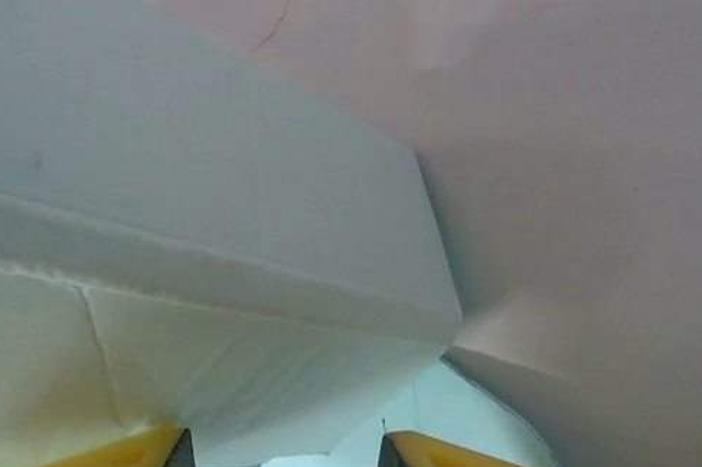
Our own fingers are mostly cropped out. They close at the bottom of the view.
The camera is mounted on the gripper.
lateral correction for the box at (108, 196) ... left
